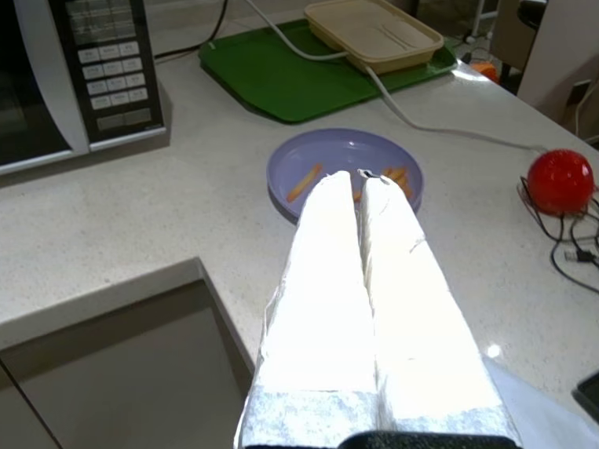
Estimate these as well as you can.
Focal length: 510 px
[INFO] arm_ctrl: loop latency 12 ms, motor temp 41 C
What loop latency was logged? 12 ms
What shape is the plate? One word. Round
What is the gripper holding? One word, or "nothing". Nothing
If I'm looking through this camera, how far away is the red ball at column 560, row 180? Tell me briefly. The red ball at column 560, row 180 sits about 0.615 meters away.
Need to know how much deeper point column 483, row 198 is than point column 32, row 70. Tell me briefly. It's 0.124 meters deeper.
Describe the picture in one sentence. A gripper with two pale fingers reaches over a light countertop toward a purple plate with a few fry-like pieces, with a microwave, a green tray, a beige container, cables and a red ball around it.
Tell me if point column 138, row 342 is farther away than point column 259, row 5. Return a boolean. false
